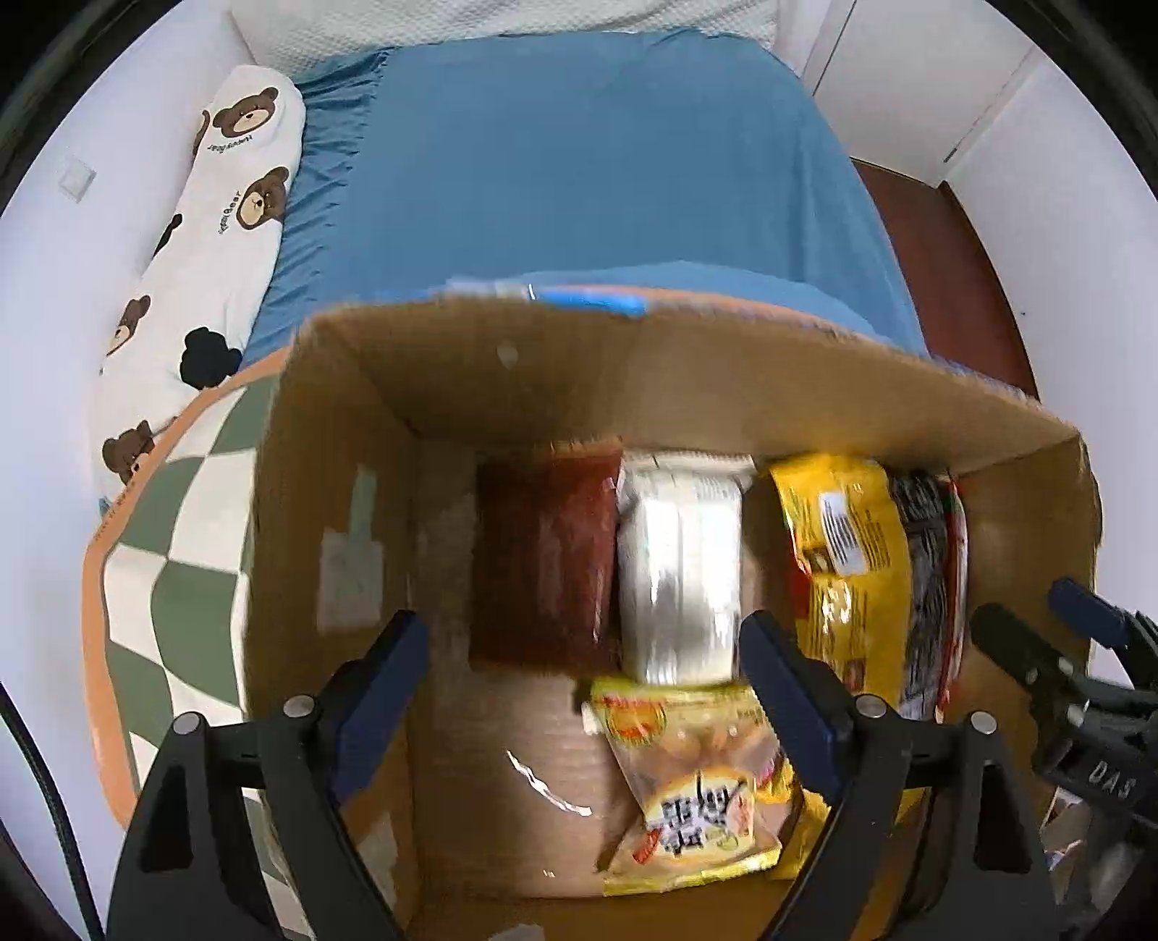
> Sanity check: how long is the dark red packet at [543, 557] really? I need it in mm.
82 mm
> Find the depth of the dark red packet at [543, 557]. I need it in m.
0.159 m
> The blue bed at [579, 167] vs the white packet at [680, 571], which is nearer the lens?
the white packet
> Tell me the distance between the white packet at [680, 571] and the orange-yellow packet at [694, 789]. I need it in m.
0.082 m
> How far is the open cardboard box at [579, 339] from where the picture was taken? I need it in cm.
10.3 cm
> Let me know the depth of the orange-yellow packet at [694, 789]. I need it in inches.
5.1 in
